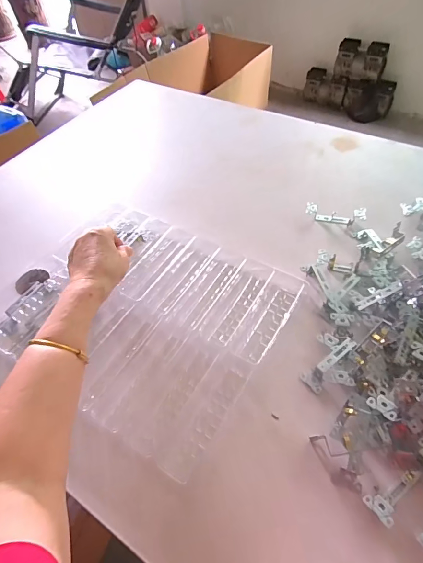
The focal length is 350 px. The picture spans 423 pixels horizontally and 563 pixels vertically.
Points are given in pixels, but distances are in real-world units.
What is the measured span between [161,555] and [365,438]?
0.263 metres

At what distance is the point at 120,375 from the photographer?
0.510m

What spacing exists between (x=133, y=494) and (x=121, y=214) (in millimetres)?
494

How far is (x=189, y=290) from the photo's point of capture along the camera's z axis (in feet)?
1.951

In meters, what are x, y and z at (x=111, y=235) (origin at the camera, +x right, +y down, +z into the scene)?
(-0.139, -0.064, 0.489)

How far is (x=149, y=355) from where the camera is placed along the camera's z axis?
1.725 feet

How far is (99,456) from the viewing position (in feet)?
1.464

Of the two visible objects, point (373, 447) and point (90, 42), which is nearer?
point (373, 447)

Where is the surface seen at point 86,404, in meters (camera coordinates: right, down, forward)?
(-0.171, 0.168, 0.480)

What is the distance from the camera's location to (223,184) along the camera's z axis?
835 mm

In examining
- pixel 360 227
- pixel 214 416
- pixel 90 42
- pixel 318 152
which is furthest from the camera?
pixel 90 42

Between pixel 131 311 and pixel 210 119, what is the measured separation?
57.1cm

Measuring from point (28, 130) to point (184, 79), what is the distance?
1134mm

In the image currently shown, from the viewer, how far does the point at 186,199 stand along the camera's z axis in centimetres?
77.8

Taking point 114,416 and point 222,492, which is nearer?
point 222,492

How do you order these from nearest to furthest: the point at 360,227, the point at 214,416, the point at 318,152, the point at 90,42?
the point at 214,416 < the point at 360,227 < the point at 318,152 < the point at 90,42

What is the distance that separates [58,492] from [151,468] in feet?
0.413

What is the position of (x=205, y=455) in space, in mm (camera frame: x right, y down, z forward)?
(-7, 214, 435)

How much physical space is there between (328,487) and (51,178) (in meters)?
0.830

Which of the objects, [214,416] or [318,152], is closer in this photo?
[214,416]

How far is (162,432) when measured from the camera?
1.479ft

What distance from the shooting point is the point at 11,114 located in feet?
6.820

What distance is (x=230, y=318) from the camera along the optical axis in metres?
0.562
